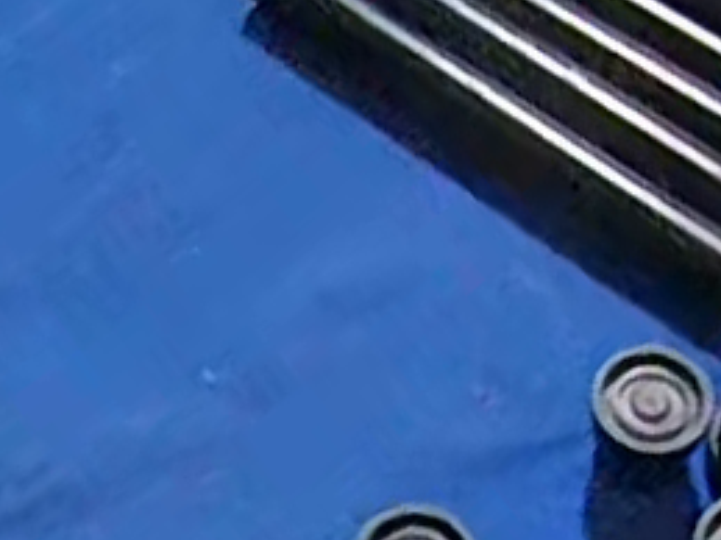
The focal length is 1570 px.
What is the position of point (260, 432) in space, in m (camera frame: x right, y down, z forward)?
(-0.031, 0.051, 0.500)

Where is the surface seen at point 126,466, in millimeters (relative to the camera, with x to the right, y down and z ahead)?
(-73, 61, 498)

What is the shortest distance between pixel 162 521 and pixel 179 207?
11.7 cm

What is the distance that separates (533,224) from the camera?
1.747ft

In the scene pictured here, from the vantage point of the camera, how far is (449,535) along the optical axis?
17.21 inches

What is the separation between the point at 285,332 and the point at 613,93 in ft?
0.468

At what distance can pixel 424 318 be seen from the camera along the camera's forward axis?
0.518 m

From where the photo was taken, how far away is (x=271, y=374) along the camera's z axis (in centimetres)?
51.0

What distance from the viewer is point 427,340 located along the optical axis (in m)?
0.513

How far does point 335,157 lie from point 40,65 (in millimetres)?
119

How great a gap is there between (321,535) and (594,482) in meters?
0.084

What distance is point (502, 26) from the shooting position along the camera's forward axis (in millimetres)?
567

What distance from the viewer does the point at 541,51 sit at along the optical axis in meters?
0.558

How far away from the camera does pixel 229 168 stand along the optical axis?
21.85 inches

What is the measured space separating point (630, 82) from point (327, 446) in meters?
0.170

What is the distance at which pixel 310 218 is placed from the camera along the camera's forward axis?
1.774ft

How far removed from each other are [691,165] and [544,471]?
12.0 centimetres

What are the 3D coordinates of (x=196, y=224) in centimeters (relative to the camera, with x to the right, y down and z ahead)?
(-5.6, -1.6, 54.4)

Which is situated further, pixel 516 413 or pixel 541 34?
pixel 541 34
